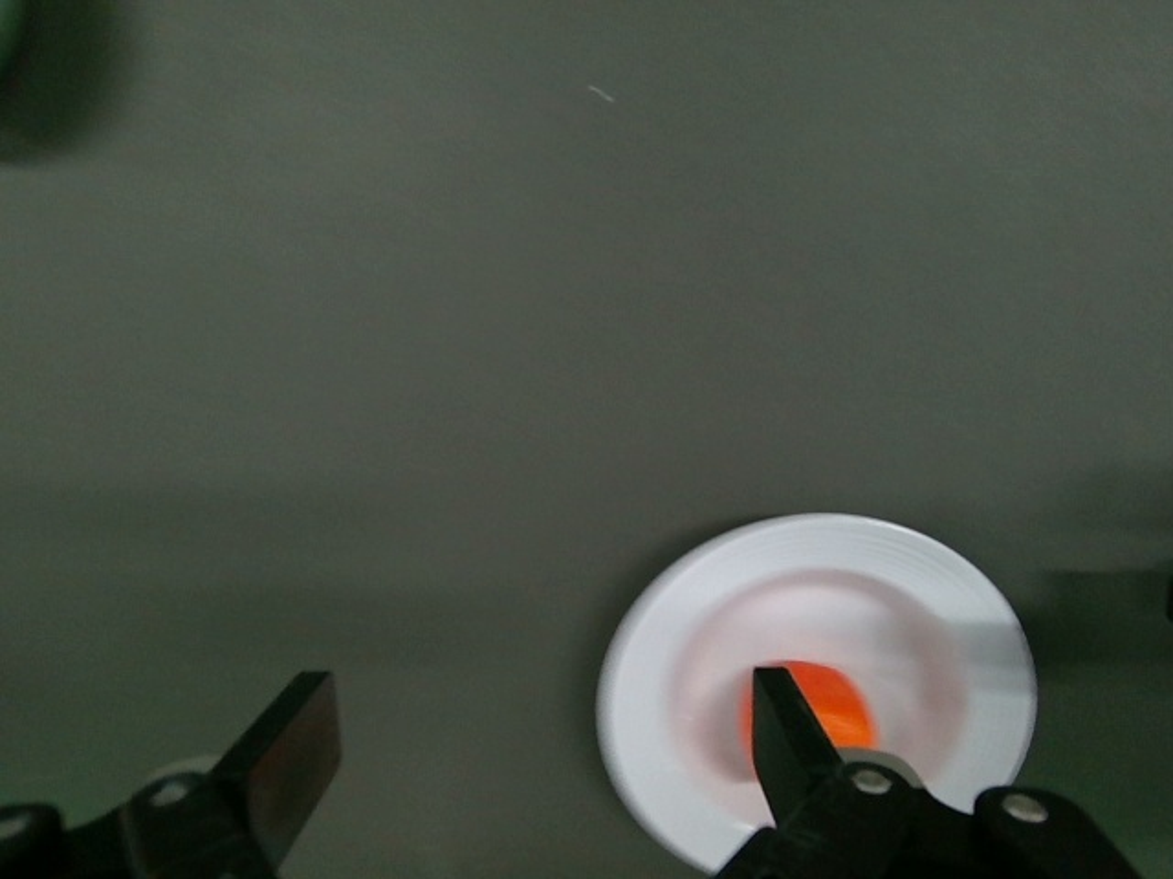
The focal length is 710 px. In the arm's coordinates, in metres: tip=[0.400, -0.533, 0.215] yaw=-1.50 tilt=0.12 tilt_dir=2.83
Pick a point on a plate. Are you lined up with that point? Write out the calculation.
Plate: at (862, 596)
Spot straight below the gripper: (590, 483)
Gap right in the picture ~ 0.145 m
Gap up in the picture ~ -0.062 m
Picture right, in the arm's axes = (cos(yaw), sin(yaw)) = (cos(-1.50), sin(-1.50)) = (0.071, -0.997)
Picture up, in the arm's axes = (-sin(yaw), cos(yaw)) = (0.997, 0.071)
Move = gap right * picture right + gap up * picture up = 0.145 * (0.071, -0.997) + (-0.062) * (0.997, 0.071) = (-0.052, -0.149) m
Target = tip + move = (0.400, -0.533) + (-0.052, -0.149) = (0.348, -0.682) m
Length of the move = sqrt((-0.052)**2 + (-0.149)**2) = 0.158 m
Lined up (within 0.02 m)? 0.158 >= 0.02, so no
